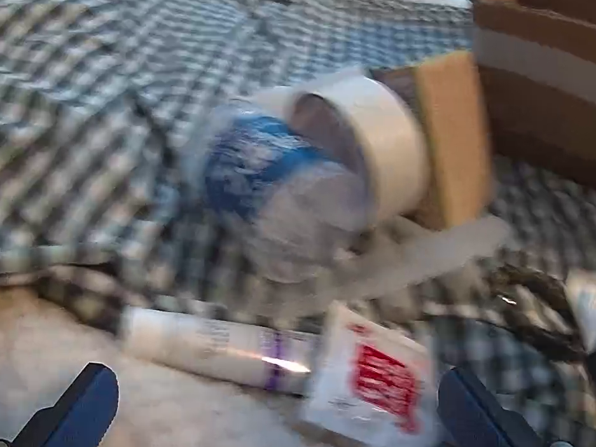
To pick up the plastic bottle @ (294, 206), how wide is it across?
Around 50 mm.

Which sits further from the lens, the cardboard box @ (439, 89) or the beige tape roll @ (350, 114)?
The cardboard box.

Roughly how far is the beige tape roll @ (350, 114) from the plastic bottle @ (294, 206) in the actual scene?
Around 46 mm.

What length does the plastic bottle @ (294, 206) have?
Around 92 mm.

